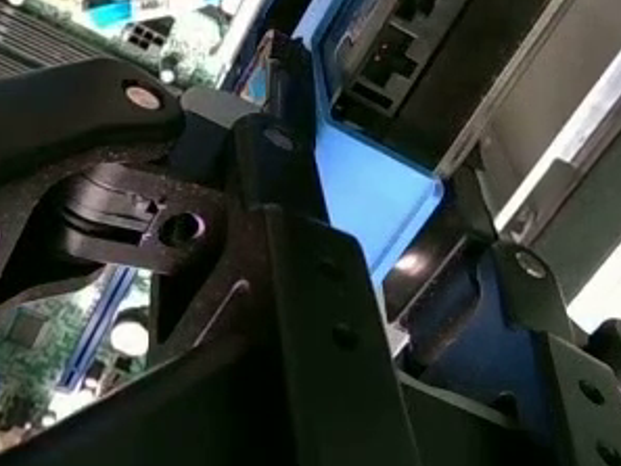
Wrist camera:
The camera is separated from pixel (21, 161) by 87 mm.
Pixel (65, 383) has a depth from the camera of 422 mm.
The distance between the camera and pixel (11, 433) comes out to 417 mm.
The distance between the camera and pixel (619, 151) comes out to 189 mm.
The additional distance from the camera to pixel (3, 3), beyond pixel (237, 345), is 236 mm.
Looking through the camera, pixel (563, 153) is about 197 mm away.
